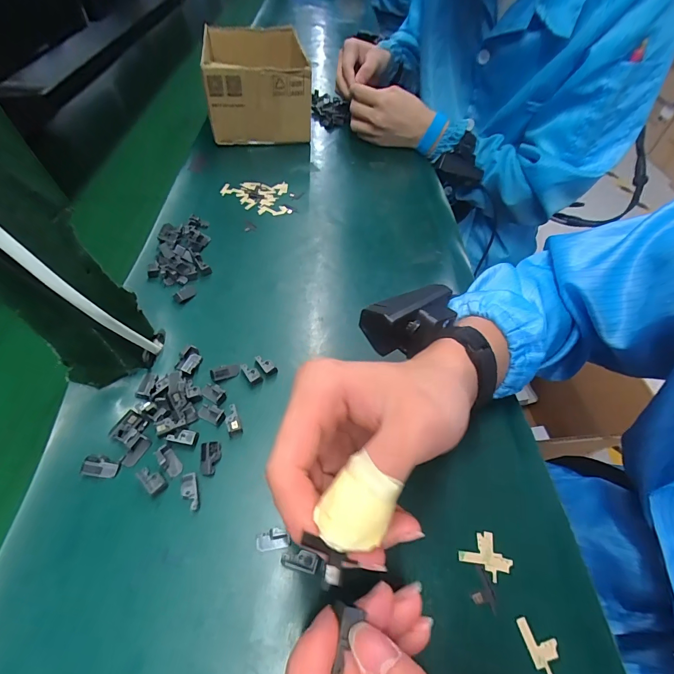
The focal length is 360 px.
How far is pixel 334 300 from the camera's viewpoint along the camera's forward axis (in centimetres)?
35.9

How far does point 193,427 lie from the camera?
270 millimetres

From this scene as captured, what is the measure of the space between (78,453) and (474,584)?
274mm

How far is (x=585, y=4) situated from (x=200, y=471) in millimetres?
626

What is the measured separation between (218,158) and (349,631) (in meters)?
0.558

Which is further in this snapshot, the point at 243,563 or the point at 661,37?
the point at 661,37

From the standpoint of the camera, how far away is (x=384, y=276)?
389 mm

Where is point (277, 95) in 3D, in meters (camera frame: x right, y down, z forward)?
(-0.086, -0.348, 0.509)

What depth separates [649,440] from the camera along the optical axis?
0.894ft

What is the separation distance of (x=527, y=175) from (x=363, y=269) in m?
0.315

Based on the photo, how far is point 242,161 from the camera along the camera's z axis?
50.5cm

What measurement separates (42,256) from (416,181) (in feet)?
1.504

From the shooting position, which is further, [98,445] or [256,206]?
[256,206]

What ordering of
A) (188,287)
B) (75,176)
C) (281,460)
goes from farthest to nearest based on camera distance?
(75,176)
(188,287)
(281,460)

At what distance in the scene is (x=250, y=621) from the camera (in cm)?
20.5

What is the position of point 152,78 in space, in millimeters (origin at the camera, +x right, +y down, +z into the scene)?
(-682, -955, 1299)

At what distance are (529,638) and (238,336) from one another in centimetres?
29.0

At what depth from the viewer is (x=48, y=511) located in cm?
22.7

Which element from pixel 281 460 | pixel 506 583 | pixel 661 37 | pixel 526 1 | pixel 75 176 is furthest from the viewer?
pixel 75 176

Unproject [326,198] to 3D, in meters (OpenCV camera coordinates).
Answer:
(-0.014, -0.183, 0.470)

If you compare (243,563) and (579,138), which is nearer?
(243,563)

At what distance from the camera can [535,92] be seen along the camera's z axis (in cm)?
49.1

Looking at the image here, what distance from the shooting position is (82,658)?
18.7 cm
